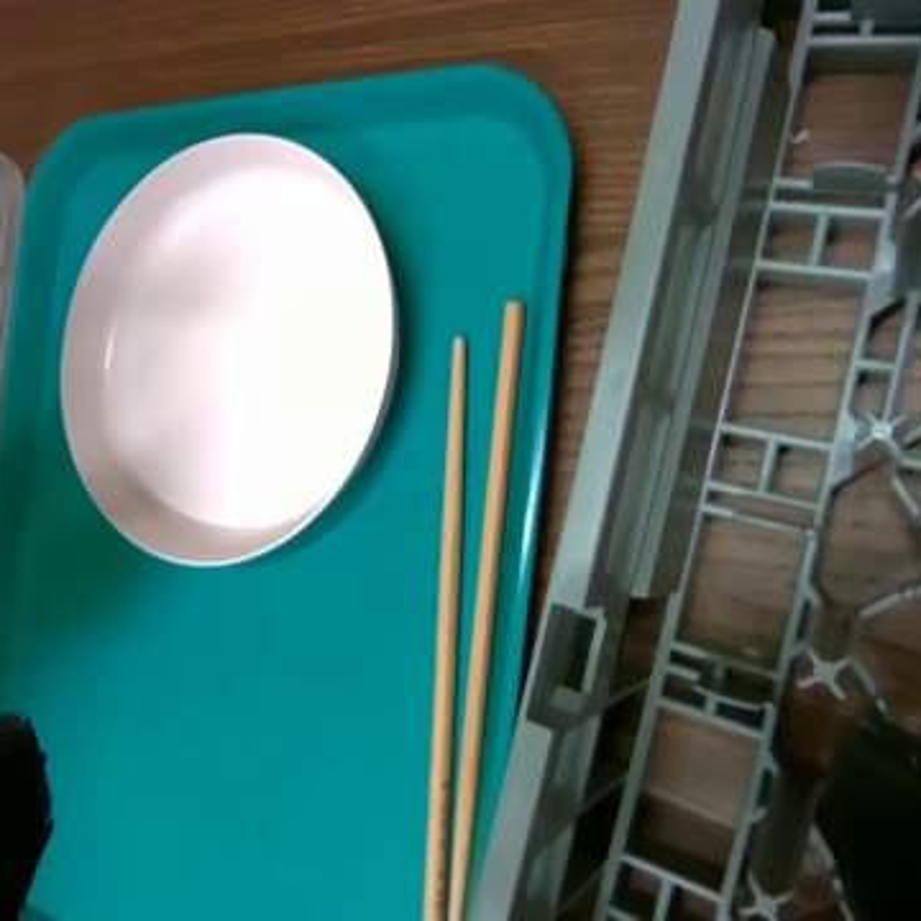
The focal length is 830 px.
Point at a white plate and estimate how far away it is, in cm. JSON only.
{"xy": [231, 308], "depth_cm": 36.9}
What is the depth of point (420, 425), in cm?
32.5
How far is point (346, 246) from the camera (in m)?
0.338
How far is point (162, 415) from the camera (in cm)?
38.3
